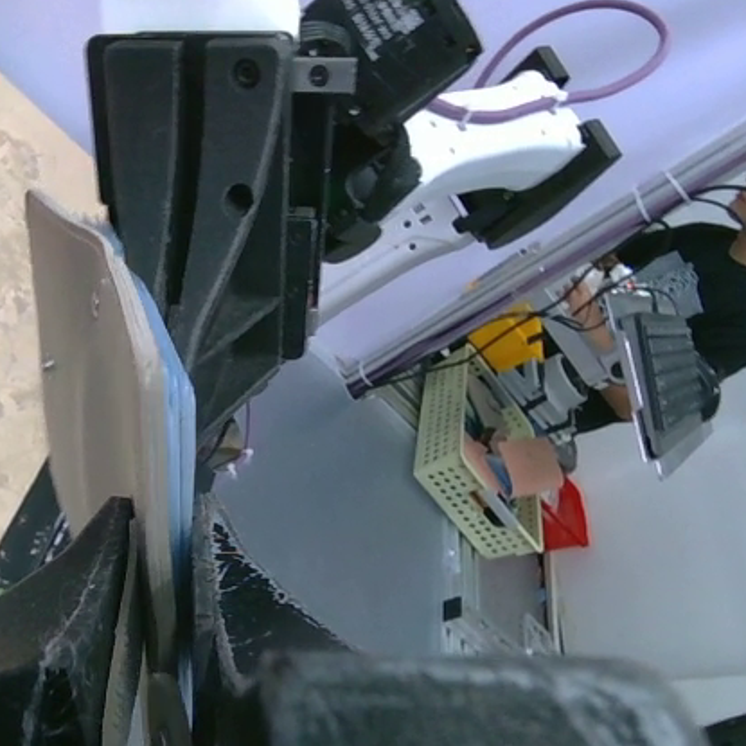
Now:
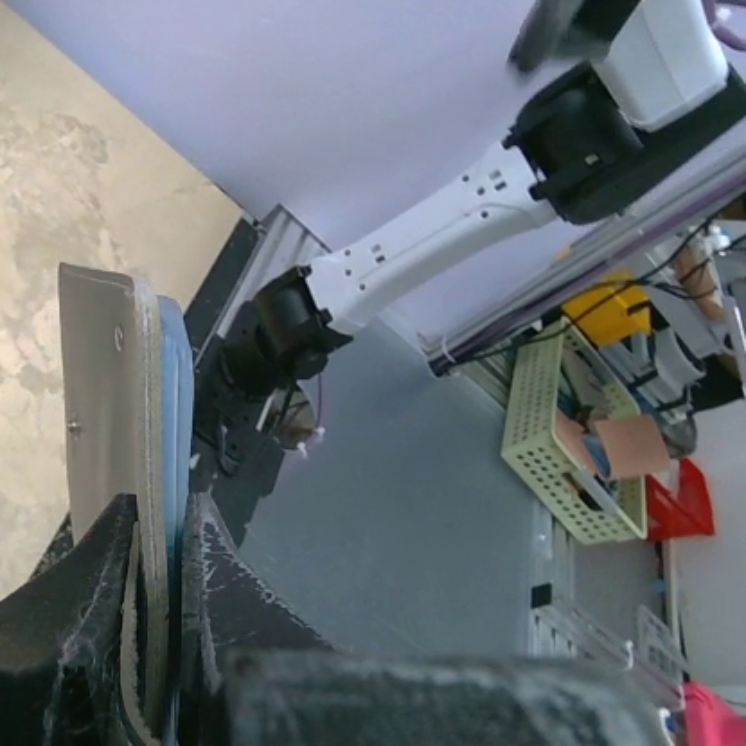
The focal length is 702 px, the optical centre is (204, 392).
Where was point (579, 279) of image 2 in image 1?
[486, 310]
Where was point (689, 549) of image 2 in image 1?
[566, 560]
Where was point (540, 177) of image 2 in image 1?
[462, 211]
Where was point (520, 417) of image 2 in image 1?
[430, 439]
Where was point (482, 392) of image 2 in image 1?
[395, 415]
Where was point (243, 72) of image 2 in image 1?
hidden
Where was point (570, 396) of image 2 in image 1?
[474, 418]
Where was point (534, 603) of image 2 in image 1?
[446, 615]
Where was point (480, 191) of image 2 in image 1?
[407, 224]
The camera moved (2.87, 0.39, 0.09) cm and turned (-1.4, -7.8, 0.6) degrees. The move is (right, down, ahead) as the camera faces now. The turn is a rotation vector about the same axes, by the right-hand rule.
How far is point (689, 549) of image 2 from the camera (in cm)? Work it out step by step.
Match in image 1: (566, 560)
Lens distortion: small
With the camera's turn undone = (566, 560) rotated by (1.4, 7.8, -0.6) degrees = (696, 551)
Shift in x = 696 - 689 = 7 px, too small to triangulate
Depth ≈ 300.5 cm
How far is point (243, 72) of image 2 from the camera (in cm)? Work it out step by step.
Match in image 1: hidden, so can't triangulate
Depth ≈ 81.1 cm
